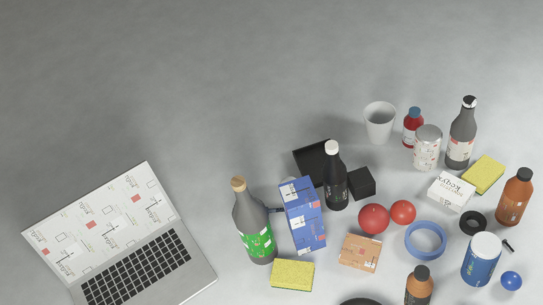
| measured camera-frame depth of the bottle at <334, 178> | 3.7 feet. |
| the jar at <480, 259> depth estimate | 3.2 feet. |
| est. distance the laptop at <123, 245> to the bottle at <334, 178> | 1.9 feet. |
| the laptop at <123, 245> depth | 4.1 feet. |
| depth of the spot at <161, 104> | 5.3 feet. |
